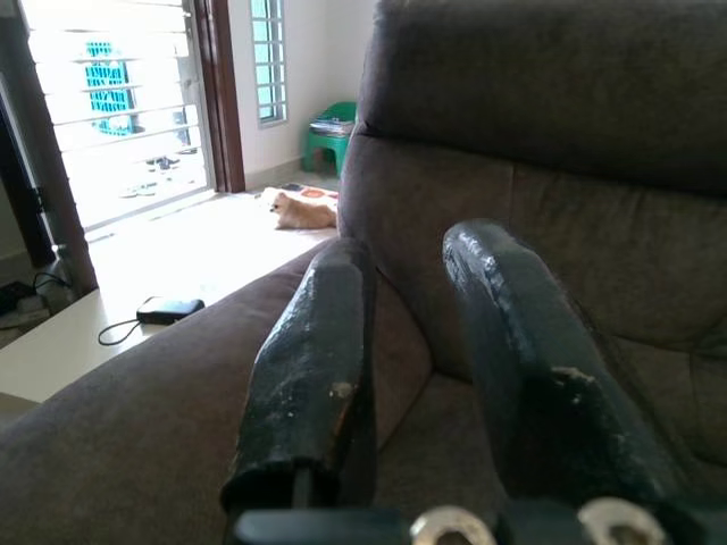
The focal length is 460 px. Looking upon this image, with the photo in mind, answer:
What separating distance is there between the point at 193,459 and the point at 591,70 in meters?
0.585

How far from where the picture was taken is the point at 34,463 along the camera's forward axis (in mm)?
351

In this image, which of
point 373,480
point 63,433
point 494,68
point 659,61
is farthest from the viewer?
point 494,68

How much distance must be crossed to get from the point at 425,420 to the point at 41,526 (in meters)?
0.406

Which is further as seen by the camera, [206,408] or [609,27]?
[609,27]

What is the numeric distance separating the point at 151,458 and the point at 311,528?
1.256 feet

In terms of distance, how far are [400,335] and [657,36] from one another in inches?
18.21

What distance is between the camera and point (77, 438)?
370mm

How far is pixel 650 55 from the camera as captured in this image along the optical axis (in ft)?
1.644

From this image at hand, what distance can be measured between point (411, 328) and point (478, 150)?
266 millimetres

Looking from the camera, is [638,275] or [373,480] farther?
[638,275]

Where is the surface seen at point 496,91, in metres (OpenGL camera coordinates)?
(0.173, 0.221, -0.579)

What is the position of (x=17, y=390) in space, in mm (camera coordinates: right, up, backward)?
(-568, -208, -747)

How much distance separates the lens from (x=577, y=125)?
549 mm

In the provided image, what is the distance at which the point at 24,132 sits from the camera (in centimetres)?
90.8

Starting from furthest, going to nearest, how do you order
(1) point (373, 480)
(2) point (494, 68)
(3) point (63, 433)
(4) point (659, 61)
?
(2) point (494, 68)
(4) point (659, 61)
(3) point (63, 433)
(1) point (373, 480)

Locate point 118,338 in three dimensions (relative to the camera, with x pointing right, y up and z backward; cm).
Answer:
(-46.6, -14.3, -86.7)

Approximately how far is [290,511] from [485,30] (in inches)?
24.90

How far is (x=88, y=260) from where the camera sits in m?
1.008

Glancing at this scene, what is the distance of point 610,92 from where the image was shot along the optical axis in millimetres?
522

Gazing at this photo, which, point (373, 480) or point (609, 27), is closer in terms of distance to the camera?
point (373, 480)

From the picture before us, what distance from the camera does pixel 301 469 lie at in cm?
6.0

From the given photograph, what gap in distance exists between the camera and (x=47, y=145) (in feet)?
3.015
